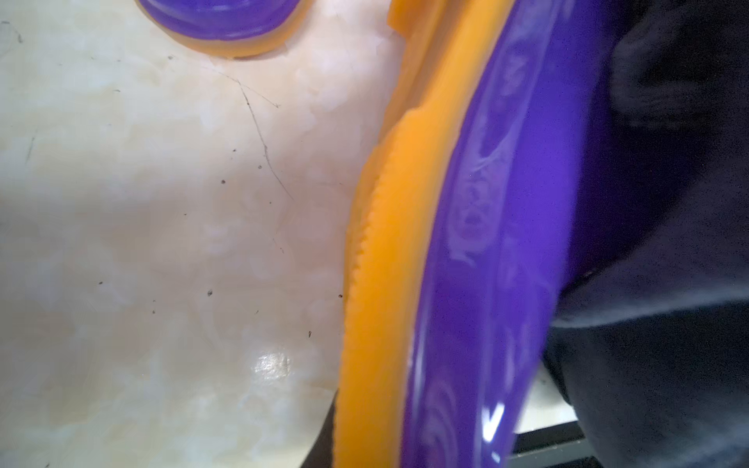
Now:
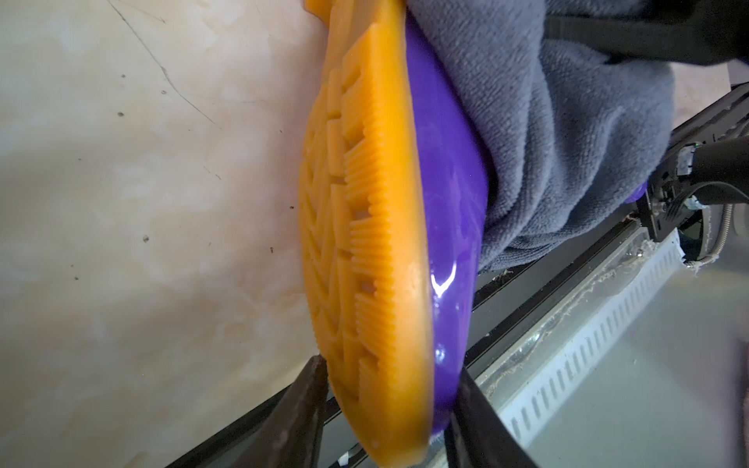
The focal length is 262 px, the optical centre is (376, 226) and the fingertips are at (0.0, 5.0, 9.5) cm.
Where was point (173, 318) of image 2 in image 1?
[208, 373]
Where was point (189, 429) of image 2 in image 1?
out of view
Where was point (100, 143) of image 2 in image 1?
[201, 203]
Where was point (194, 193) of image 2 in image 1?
[258, 261]
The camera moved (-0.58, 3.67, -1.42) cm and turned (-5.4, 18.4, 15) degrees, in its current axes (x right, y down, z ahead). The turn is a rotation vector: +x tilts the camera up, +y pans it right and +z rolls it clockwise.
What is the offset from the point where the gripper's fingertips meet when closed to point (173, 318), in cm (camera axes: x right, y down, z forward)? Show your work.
Match in image 1: (208, 373)
Lens distortion: small
Corrected for the turn = (208, 373) rotated by (5.4, -18.4, -15) degrees = (130, 436)
Disparity in y = 436 - 318 = 118 px
Pixels from centre = 436 - 226 = 210 px
Depth = (focal length * move down - pixels from centre * move ahead) / disparity = (262 * 3.67 - 210 * (-1.42)) / 118 = (961.54 - (-298.2)) / 118 = 1259.74 / 118 = 10.7 cm
Right of the camera ≈ -8.3 cm
Down from the camera ≈ 3.6 cm
From the fingertips = (right, down, depth) - fingertips = (-8.3, 3.6, 10.7) - (0.0, 5.0, 9.5) = (-8.3, -1.4, 1.2) cm
Between the fingers? no
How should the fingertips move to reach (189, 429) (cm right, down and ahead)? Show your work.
Match in image 1: out of view, so can't triangulate
Estimated depth ≈ 11.1 cm
Right of the camera ≈ -8.0 cm
Down from the camera ≈ 8.1 cm
From the fingertips = (right, down, depth) - fingertips = (-8.0, 8.1, 11.1) - (0.0, 5.0, 9.5) = (-8.0, 3.1, 1.6) cm
Between the fingers? no
